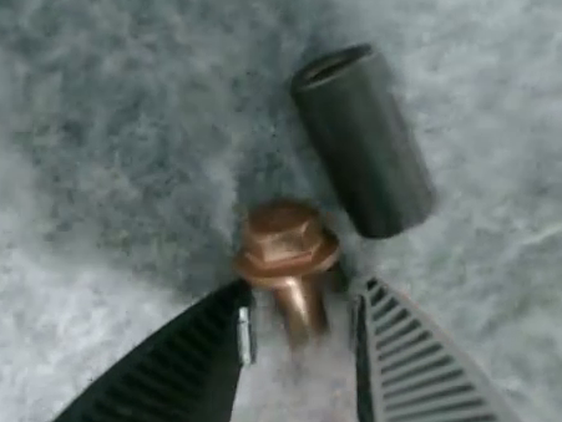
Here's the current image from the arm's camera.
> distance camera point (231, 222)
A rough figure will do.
0.12 m
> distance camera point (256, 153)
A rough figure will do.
0.11 m
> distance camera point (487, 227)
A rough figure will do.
0.13 m
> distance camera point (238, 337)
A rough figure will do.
0.11 m
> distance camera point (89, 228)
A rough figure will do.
0.11 m
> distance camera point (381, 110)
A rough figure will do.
0.11 m
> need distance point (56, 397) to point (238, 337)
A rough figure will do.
0.04 m
